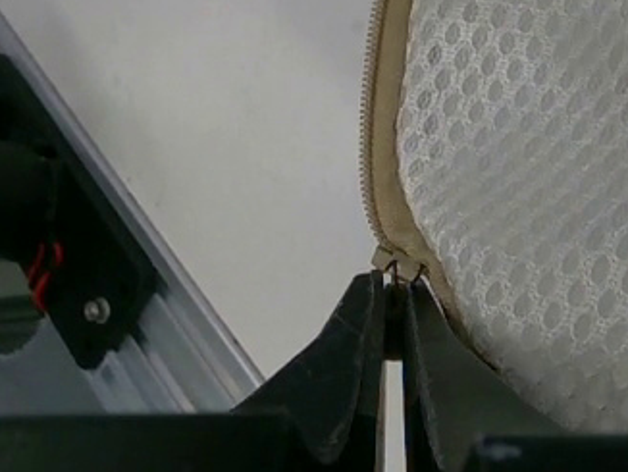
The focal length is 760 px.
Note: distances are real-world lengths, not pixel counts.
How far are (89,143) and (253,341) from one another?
6.05 inches

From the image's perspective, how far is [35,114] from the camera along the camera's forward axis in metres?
0.438

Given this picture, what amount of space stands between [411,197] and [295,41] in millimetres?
217

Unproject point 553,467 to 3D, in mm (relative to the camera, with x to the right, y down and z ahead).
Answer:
(10, 10, 33)

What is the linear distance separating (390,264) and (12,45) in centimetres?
40.6

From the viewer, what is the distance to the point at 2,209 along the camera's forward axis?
0.394 metres

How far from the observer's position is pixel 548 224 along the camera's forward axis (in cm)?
12.4

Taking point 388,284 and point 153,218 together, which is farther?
point 153,218

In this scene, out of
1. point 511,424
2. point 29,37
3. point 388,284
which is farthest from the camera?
point 29,37

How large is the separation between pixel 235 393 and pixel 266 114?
0.129 metres

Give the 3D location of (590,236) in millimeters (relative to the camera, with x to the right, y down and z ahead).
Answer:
(45, 0, 121)

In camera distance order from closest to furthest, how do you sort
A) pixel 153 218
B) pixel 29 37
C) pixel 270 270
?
1. pixel 270 270
2. pixel 153 218
3. pixel 29 37

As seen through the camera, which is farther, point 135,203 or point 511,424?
point 135,203

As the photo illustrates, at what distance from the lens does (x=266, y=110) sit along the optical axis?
1.138 ft

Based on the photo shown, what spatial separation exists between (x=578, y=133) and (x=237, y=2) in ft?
0.876

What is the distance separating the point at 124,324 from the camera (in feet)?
1.293

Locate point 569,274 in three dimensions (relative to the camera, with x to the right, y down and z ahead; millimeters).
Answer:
(42, 6, 122)

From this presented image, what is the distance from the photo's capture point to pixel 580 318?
0.122m

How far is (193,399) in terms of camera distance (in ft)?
1.239

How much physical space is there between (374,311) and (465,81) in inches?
1.66

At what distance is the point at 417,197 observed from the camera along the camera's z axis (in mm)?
135

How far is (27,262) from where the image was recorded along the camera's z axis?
1.406ft

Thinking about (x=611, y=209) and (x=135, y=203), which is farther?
(x=135, y=203)
